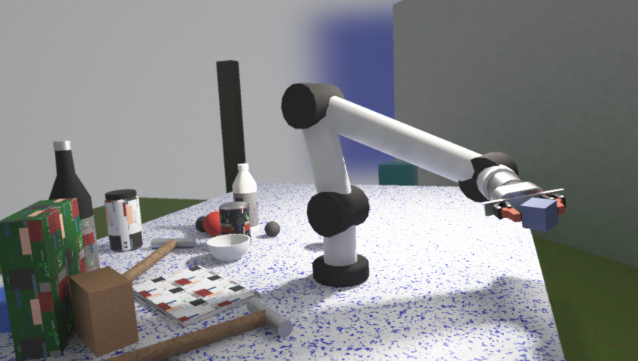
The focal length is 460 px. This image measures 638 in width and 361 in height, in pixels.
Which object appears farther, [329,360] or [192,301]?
[192,301]

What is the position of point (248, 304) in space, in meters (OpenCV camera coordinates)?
(-0.119, 0.210, 0.773)

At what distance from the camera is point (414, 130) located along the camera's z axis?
0.879 metres

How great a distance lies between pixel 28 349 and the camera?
66.0 cm

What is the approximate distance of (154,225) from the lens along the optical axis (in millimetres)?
1426

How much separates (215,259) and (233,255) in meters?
0.064

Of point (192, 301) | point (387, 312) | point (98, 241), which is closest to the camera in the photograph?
point (387, 312)

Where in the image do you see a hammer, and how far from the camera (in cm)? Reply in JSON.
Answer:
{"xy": [159, 254], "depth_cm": 106.5}

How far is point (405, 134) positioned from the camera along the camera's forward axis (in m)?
0.868

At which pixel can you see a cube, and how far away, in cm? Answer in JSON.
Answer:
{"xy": [539, 214], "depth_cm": 65.7}

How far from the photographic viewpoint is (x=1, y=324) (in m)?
0.749

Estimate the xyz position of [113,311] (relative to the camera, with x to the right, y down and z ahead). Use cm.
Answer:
(-30.3, 19.3, 67.1)

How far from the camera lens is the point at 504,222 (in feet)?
4.197

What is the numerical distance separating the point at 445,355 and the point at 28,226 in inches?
23.82

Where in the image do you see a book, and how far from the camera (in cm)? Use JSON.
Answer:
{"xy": [193, 295], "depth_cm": 84.5}

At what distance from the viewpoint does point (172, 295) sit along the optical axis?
846 mm

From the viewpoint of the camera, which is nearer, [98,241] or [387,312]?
[387,312]

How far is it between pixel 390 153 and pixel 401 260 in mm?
261

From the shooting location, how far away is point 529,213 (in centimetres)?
66.9

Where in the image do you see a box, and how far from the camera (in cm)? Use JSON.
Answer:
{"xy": [41, 275], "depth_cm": 64.9}

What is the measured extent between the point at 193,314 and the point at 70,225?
25.2 centimetres
